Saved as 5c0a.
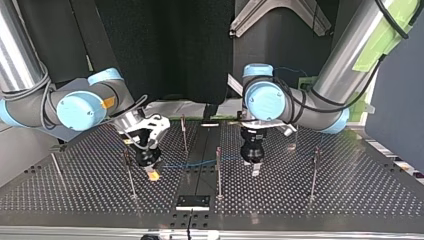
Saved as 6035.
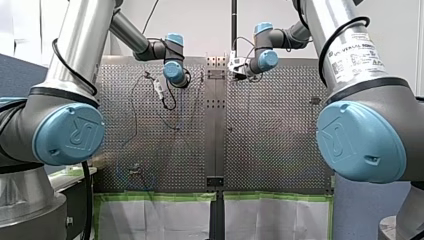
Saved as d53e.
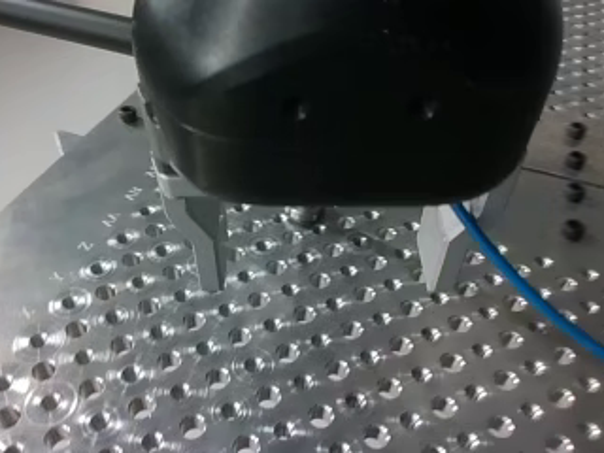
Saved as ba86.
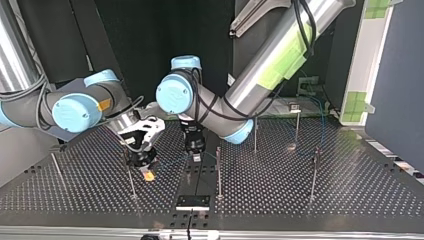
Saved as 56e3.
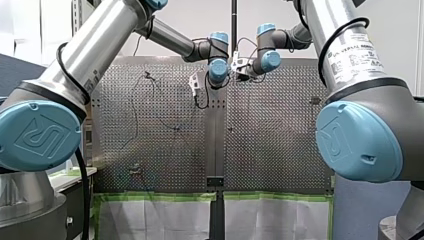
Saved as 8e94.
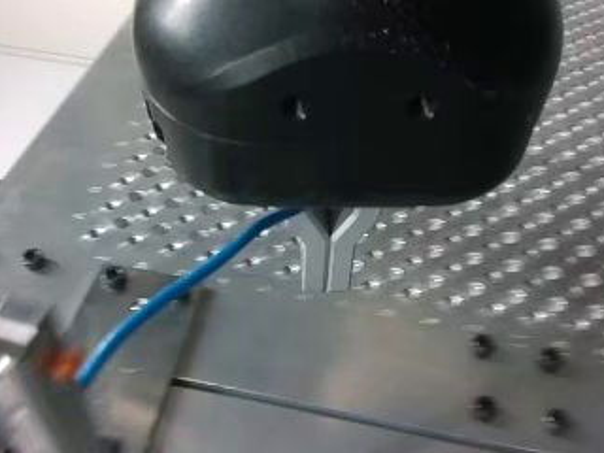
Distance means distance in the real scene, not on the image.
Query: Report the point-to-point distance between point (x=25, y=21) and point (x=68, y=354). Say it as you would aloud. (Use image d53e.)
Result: Thirty-nine centimetres
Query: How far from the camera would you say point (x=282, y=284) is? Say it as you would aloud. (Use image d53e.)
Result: Twenty-four centimetres
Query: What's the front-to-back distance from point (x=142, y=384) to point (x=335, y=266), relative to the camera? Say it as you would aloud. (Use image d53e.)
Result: Five centimetres
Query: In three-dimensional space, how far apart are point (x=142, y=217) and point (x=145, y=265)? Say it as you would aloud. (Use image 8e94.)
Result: Three centimetres
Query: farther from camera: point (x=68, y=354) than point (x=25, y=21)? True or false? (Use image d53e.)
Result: False
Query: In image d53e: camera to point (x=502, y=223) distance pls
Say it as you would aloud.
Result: Twenty-eight centimetres
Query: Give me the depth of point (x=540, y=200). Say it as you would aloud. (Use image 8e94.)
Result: Thirty-four centimetres
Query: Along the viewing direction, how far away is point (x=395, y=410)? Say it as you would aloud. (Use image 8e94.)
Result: Twenty-four centimetres
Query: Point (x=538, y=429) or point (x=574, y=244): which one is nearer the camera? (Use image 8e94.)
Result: Point (x=538, y=429)
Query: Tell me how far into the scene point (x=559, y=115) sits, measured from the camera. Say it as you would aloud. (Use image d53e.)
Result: Thirty-six centimetres
